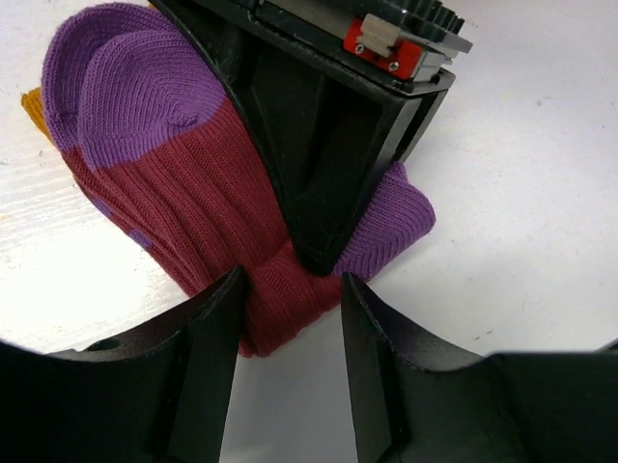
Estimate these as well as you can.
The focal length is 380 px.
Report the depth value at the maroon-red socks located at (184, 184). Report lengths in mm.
147 mm, roughly.
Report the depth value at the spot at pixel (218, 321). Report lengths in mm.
106 mm, roughly.
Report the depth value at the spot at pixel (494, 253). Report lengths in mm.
197 mm, roughly.
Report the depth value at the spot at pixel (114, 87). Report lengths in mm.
145 mm, roughly.
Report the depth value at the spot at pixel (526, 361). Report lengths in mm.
33 mm, roughly.
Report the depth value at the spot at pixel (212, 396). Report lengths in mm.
102 mm, roughly.
